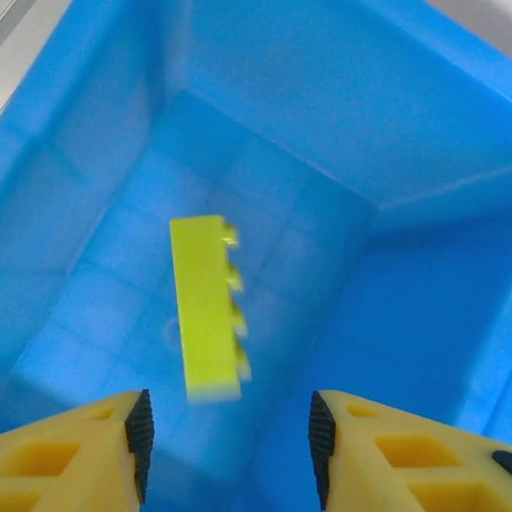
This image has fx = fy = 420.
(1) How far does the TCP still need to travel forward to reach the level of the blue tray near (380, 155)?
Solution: Roughly 111 mm.
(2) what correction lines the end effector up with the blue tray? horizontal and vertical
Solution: 65 mm to the right and 33 mm up.
